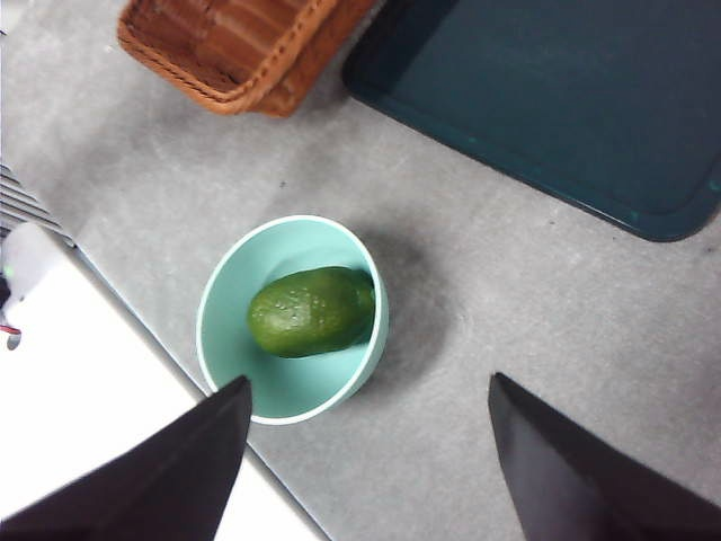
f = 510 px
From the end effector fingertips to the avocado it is 168 millimetres.
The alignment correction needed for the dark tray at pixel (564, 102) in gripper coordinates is 121 millimetres to the right and 54 millimetres up.
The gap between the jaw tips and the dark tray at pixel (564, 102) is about 264 millimetres.
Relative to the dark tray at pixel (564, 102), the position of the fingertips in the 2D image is lower.
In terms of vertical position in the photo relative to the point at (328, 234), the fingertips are further down.
